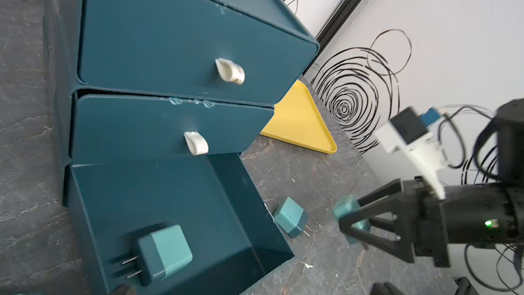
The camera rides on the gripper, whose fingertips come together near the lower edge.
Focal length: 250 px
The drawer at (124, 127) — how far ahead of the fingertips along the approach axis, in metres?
~0.118 m
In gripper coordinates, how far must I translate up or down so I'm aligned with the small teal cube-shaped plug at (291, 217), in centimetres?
down: 16.3 cm
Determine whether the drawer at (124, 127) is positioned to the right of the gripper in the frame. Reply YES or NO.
NO
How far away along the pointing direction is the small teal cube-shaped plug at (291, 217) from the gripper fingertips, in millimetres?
~232 mm
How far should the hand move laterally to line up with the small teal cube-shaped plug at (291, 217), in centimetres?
right: 5.8 cm
